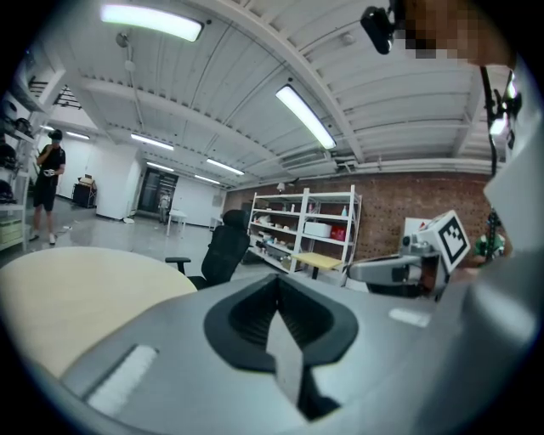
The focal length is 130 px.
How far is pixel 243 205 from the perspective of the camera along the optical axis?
464.4cm

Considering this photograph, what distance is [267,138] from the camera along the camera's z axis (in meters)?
2.400

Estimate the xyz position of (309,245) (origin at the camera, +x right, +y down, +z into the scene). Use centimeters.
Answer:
(86.4, 76.7, 279.8)

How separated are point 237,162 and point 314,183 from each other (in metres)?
2.428

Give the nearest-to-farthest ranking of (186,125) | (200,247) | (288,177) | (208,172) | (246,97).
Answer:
1. (246,97)
2. (186,125)
3. (200,247)
4. (288,177)
5. (208,172)

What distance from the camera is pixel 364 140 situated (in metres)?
1.763

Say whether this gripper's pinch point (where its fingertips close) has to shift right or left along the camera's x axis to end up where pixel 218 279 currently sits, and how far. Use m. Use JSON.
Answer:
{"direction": "left", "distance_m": 0.437}

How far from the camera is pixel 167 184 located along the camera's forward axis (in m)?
4.571

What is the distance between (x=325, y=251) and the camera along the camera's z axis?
8.452ft

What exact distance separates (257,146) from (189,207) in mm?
4144

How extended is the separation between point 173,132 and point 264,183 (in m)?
3.209

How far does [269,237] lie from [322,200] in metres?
1.563

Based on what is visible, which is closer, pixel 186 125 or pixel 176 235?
pixel 186 125

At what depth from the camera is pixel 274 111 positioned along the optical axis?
5.502 feet

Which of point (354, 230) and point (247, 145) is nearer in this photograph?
point (354, 230)

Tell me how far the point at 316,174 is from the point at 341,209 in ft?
3.494

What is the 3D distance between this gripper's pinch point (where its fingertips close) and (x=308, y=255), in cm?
194.4

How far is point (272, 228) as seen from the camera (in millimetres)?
3010

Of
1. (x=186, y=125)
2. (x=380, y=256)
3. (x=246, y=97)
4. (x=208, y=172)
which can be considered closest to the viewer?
(x=246, y=97)

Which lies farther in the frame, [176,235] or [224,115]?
[176,235]

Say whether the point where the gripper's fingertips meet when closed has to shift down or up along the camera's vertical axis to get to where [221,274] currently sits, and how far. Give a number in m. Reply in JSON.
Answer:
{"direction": "down", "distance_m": 0.436}

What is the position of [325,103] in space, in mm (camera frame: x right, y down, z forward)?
(624, -1263, 1145)

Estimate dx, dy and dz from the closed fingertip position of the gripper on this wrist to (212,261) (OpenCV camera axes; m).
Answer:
(-0.532, 0.376, 0.912)

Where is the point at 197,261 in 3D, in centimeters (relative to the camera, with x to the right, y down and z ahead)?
(-151.8, 100.3, 231.2)

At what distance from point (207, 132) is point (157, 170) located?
4041 mm

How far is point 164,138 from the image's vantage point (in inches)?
103.22

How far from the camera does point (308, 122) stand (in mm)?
1348
